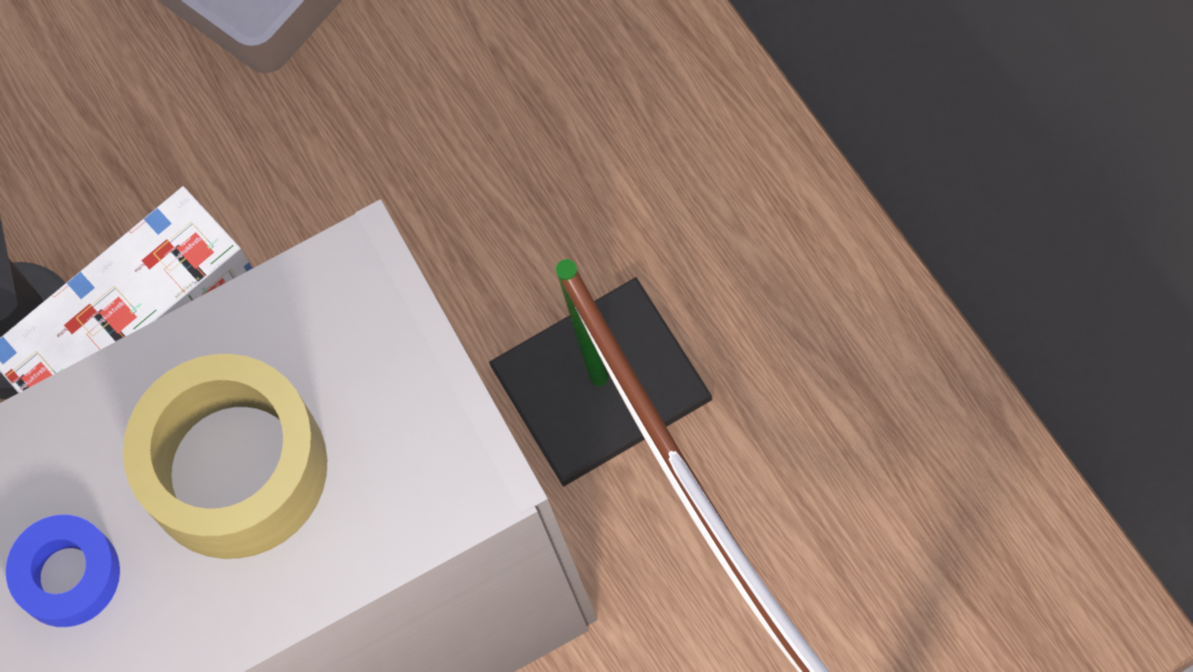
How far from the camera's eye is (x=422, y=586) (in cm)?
150.6

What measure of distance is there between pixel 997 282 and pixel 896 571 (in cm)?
74.1

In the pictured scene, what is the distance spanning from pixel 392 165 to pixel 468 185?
0.06 m

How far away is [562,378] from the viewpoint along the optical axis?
180.4 cm

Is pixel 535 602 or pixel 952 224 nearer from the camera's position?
pixel 535 602

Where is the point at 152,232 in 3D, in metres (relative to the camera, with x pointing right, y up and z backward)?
(-0.280, 0.065, -1.659)

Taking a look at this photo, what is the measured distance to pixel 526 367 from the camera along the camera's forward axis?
71.24 inches

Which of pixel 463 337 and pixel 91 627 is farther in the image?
pixel 463 337

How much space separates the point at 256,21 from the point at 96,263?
1.129 ft

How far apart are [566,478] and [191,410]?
344mm

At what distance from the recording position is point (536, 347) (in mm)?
1814

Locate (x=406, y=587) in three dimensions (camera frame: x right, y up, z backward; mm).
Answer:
(-108, -142, -1494)

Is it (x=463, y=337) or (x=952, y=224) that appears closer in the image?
(x=463, y=337)

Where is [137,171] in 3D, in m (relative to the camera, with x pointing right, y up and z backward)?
(-0.333, 0.119, -1.909)

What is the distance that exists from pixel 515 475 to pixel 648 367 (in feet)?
1.03

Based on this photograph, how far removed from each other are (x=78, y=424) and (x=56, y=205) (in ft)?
1.32

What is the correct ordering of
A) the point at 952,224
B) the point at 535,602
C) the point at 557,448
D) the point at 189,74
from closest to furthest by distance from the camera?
1. the point at 535,602
2. the point at 557,448
3. the point at 189,74
4. the point at 952,224

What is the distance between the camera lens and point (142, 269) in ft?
5.42

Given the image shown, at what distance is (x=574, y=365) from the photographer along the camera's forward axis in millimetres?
1806

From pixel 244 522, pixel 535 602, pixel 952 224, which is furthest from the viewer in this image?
pixel 952 224

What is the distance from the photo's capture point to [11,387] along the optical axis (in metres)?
1.83

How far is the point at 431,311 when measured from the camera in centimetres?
154.2

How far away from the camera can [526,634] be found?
1.69 meters
